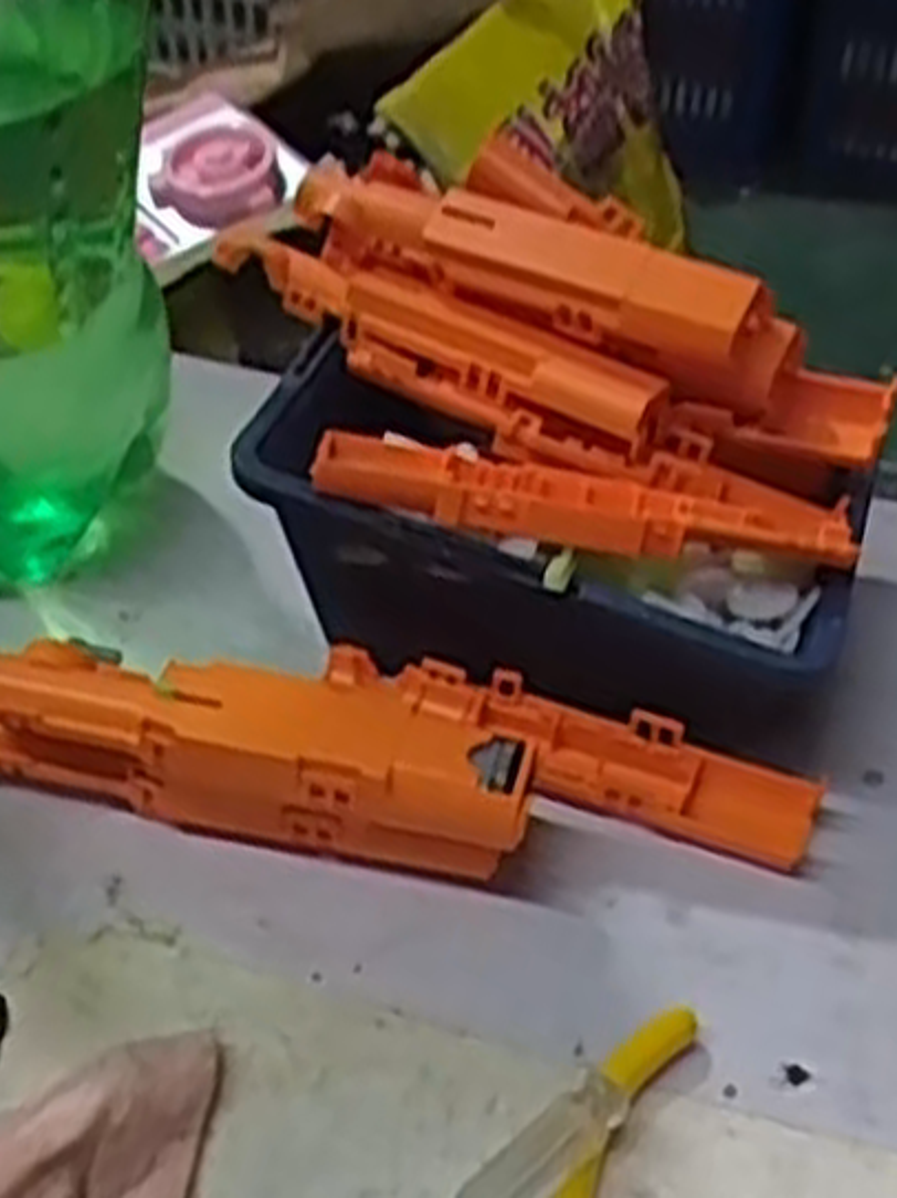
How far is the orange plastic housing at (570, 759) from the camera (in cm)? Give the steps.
Opposite edges: (329, 665), (813, 825)
Real size ≈ 11.7 cm
Apparent size = √((813 − 329)² + (825 − 665)²) = 510 px
Focal length ≈ 1660 px
Depth = focal length × real size ÷ apparent size = 1660 × 11.7 ÷ 510 = 38.1 cm
